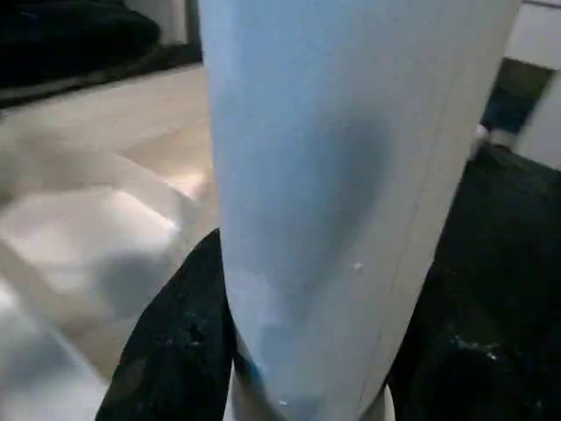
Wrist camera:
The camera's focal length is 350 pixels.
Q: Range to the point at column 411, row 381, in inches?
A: Approximately 2.8 in.
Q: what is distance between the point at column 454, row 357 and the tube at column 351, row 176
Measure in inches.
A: Straight line: 1.6 in.
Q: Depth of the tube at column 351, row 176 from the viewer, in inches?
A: Around 1.8 in.
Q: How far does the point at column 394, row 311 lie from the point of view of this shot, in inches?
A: The depth is 2.5 in.
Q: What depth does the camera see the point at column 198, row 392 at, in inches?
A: Looks like 2.4 in.
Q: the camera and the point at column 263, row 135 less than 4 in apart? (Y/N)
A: Y
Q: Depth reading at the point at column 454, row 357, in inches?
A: That's 2.4 in.
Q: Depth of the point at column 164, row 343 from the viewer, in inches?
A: Close to 2.4 in.
